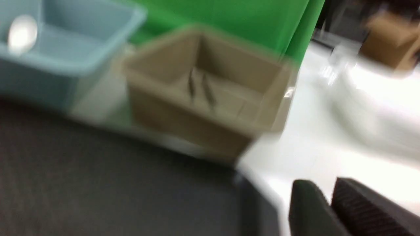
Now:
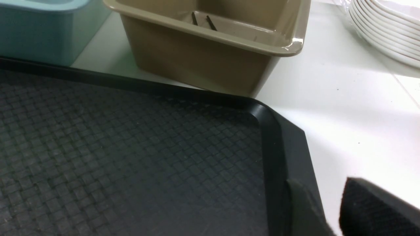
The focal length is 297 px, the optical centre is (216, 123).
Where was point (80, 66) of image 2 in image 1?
[79, 111]
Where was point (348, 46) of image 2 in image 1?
[326, 120]
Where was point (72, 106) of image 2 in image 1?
[66, 154]
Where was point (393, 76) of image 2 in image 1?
[363, 155]
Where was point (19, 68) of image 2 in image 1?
[20, 109]
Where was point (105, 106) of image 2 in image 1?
[97, 157]
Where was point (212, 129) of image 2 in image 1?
[195, 193]
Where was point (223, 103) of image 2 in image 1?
[207, 166]
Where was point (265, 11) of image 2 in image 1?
[255, 79]
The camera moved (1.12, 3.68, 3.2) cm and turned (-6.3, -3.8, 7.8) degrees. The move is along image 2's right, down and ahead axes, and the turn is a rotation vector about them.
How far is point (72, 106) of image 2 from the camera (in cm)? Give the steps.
Match in image 1: (66, 154)
Lens distortion: small
Corrected for the turn = (66, 154) rotated by (6.3, 3.8, -7.8) degrees = (94, 139)
Parallax in y = 139 - 106 = 33 px
Pixels from centre = 139 - 123 = 16 px
Depth = (focal length * move down - pixels from centre * move ahead) / parallax = (297 * 3.68 - 16 * 3.2) / 33 = (1092.96 - 51.2) / 33 = 1041.76 / 33 = 31.6 cm
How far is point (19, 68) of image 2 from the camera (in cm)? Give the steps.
Match in image 1: (20, 109)
Lens distortion: small
Corrected for the turn = (20, 109) rotated by (6.3, 3.8, -7.8) degrees = (44, 102)
Parallax in y = 102 - 68 = 34 px
Pixels from centre = 102 - 123 = -21 px
Depth = (focal length * move down - pixels from centre * move ahead) / parallax = (297 * 3.68 - (-21) * 3.2) / 34 = (1092.96 - (-67.2)) / 34 = 1160.16 / 34 = 34.1 cm
